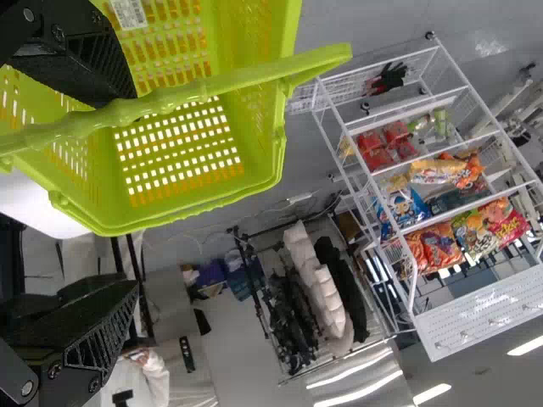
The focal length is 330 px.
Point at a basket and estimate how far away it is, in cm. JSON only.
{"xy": [166, 156], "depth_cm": 48.5}
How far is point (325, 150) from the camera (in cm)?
267.8
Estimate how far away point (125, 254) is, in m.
2.26
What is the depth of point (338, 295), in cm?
315.9
